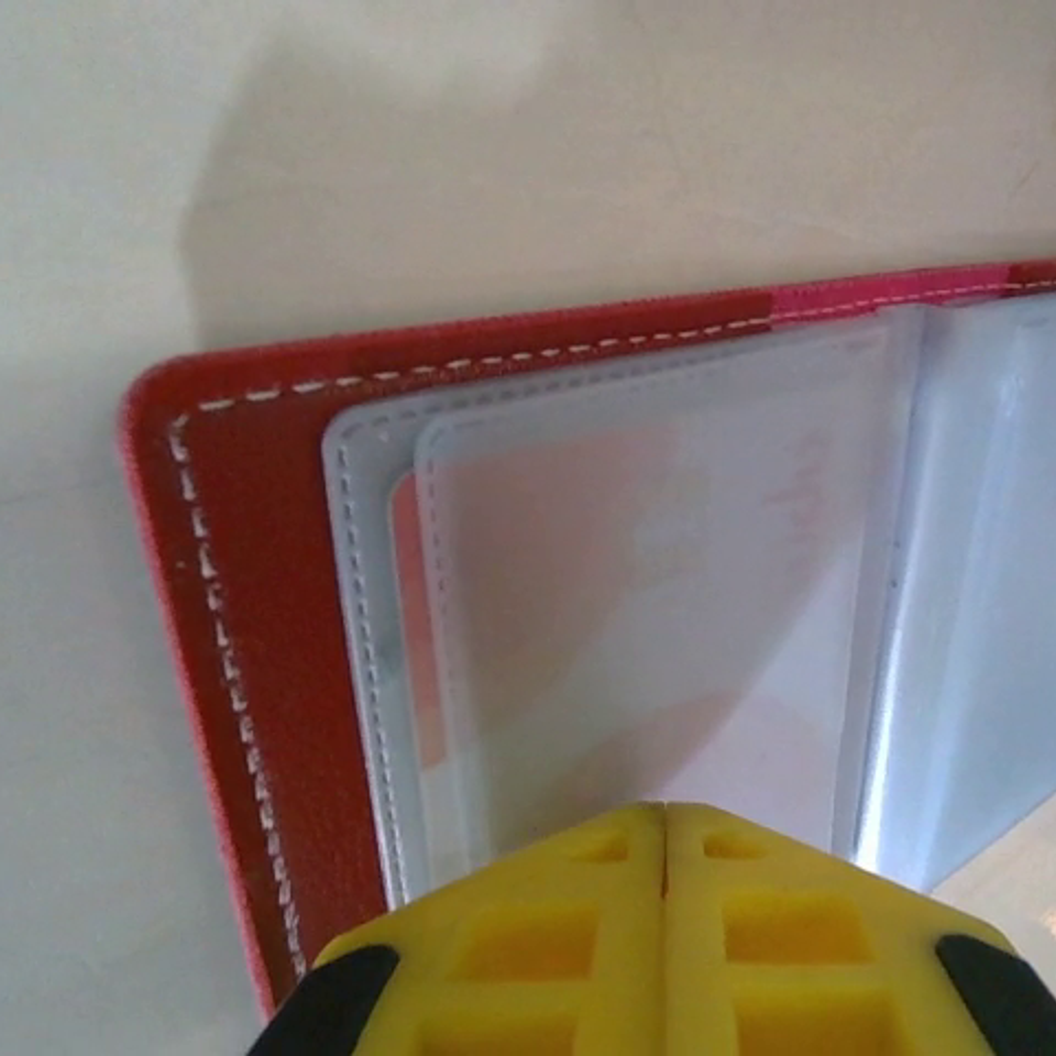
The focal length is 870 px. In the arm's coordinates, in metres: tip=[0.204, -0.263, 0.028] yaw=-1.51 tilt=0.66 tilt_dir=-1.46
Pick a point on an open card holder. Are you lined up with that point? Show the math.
Open card holder: at (256, 573)
Spot straight below the gripper: (600, 786)
Offset right in the image ≈ -0.033 m
Offset up in the image ≈ 0.042 m
Image right, in the arm's axes = (cos(yaw), sin(yaw)) = (cos(-1.51), sin(-1.51)) = (0.061, -0.998)
Image up, in the arm's axes = (-sin(yaw), cos(yaw)) = (0.998, 0.061)
Move = offset right * image right + offset up * image up = -0.033 * (0.061, -0.998) + 0.042 * (0.998, 0.061) = (0.040, 0.035) m
Target = tip + move = (0.204, -0.263) + (0.040, 0.035) = (0.244, -0.228) m
Length of the move = sqrt(0.040^2 + 0.035^2) = 0.053 m
Lined up (within 0.02 m)? 0.053 >= 0.02, so no
